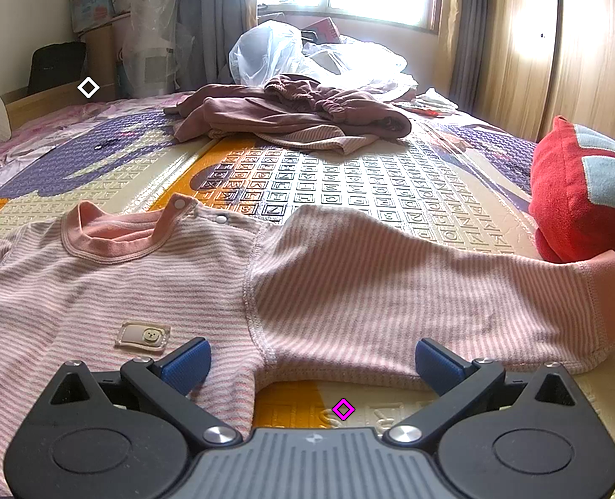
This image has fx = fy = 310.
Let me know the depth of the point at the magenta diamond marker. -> About 129 millimeters.
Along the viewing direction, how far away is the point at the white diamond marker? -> That's 1310 millimeters.
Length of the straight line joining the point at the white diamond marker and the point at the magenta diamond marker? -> About 2001 millimeters, straight-line.
